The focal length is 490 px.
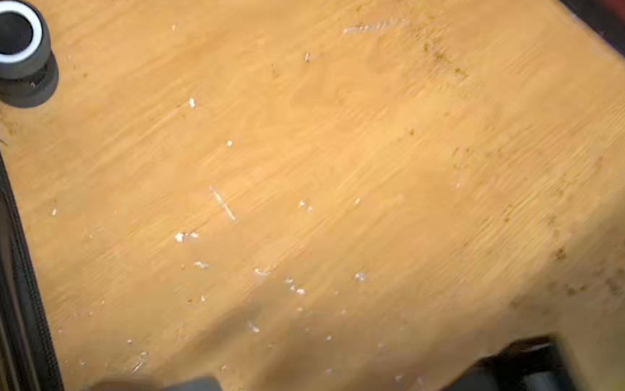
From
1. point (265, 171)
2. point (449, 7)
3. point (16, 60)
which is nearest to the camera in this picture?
point (16, 60)

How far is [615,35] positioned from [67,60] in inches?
20.04

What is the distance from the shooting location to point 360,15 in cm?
48.9

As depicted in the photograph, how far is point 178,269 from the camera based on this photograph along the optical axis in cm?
32.4

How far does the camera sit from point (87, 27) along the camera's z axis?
392 millimetres

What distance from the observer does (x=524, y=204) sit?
44.8 cm

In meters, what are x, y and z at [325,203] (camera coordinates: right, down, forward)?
(0.006, 0.008, 0.388)

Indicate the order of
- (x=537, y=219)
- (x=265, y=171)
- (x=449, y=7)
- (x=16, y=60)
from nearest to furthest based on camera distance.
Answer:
(x=16, y=60)
(x=265, y=171)
(x=537, y=219)
(x=449, y=7)

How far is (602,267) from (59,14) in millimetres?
472

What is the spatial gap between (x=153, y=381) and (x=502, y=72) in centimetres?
39.8

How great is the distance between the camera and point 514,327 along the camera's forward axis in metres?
0.39

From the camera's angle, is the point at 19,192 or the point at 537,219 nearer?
the point at 19,192

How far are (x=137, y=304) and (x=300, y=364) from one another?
116 millimetres

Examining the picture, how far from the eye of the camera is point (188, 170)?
36.1 centimetres

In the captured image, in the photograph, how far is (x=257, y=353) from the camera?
0.32 m

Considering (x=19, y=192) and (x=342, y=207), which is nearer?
(x=19, y=192)

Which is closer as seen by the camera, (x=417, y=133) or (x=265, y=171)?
(x=265, y=171)

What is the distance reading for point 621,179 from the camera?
1.626ft

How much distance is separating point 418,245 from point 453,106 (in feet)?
0.44

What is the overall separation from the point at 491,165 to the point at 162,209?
0.27m

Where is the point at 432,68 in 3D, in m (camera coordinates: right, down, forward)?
(0.095, -0.098, 0.487)

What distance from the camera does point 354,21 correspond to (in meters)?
0.48

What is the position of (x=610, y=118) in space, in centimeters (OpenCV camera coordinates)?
(24.6, -5.5, 52.5)
